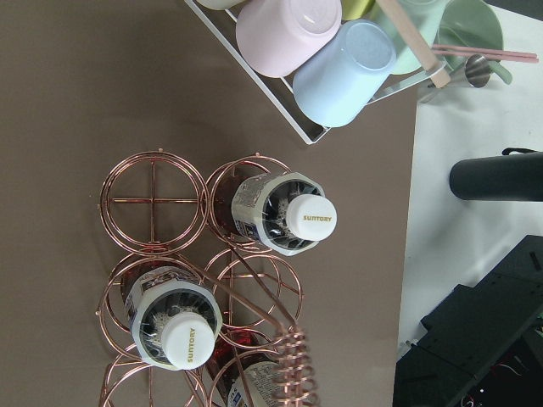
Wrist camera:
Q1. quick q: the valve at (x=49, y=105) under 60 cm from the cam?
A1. Valve not found

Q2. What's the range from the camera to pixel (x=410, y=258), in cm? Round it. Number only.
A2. 67

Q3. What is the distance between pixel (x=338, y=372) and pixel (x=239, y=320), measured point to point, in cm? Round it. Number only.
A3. 16

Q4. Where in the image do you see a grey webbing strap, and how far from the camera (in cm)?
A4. Not in the image

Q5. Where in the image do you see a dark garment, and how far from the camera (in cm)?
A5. Not in the image

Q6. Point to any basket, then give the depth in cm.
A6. (x=153, y=201), 43 cm

